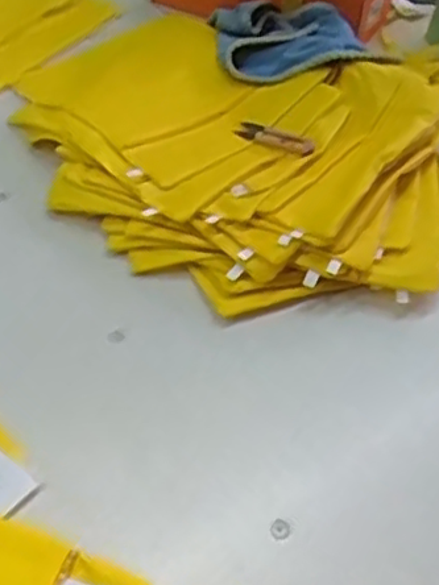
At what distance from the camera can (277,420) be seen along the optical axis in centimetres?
65.4

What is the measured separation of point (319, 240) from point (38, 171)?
12.06 inches

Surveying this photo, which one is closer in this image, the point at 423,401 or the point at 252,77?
the point at 423,401

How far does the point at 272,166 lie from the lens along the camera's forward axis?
801mm

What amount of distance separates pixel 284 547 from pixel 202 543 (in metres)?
0.060

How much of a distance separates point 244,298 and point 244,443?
0.145 m

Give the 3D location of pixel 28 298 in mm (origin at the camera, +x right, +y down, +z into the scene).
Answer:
(-173, 5, 721)

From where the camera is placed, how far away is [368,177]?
31.18 inches

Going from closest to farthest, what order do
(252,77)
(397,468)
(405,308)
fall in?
(397,468) → (405,308) → (252,77)

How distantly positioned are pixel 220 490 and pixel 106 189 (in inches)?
12.92

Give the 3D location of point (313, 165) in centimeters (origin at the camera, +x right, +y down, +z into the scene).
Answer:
(9.8, -13.3, 83.2)

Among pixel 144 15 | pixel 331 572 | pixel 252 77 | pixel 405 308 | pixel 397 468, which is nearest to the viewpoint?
pixel 331 572

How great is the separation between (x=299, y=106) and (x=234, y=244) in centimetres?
20.8

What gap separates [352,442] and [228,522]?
13.3 cm

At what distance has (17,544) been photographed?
558mm

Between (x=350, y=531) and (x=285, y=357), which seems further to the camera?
(x=285, y=357)

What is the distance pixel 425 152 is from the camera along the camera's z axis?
2.797 feet

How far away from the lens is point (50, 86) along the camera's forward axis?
37.01 inches

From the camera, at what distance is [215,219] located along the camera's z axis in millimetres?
746

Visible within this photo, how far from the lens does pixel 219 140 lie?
86.6 cm

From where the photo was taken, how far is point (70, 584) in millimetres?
544

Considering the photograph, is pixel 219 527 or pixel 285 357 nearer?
pixel 219 527

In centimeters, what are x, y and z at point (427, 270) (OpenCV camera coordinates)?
(19.9, -2.1, 76.7)
